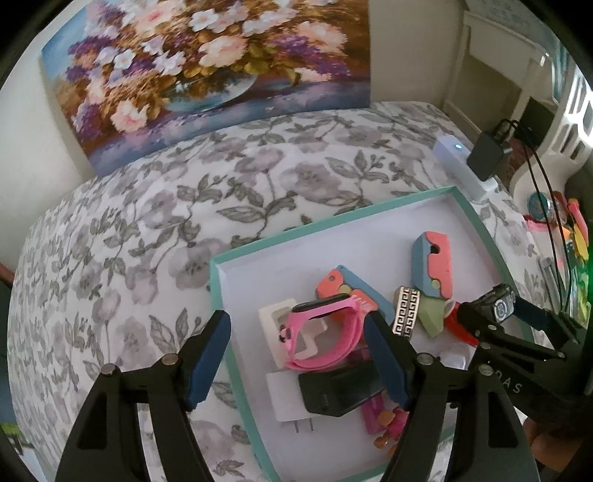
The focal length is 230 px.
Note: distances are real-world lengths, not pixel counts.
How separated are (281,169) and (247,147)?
0.081 metres

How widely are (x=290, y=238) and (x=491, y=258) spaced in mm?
231

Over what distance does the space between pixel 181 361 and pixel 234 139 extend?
346mm

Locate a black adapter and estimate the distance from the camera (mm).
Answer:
[340, 390], 113 mm

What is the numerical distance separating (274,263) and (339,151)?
18.6 centimetres

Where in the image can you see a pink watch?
[326,336]

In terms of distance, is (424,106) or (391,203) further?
(424,106)

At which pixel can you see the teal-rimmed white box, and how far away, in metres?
(334, 218), 0.209 metres

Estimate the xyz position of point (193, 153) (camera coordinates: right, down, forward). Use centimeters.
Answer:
(-16.9, -16.8, 32.3)

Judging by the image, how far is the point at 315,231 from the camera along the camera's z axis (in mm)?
215

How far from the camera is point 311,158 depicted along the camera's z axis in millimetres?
287

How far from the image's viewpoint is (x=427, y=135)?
12.05 inches

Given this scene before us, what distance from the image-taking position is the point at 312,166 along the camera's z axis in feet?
0.921

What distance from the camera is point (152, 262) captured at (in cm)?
23.8

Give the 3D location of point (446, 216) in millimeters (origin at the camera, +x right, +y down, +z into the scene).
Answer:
(184, -47, 230)

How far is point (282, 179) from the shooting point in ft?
0.900

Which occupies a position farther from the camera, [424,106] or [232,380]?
[424,106]

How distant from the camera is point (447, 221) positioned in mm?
227

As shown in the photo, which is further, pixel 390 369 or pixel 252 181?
pixel 252 181

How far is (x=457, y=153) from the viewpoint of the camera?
9.78 inches
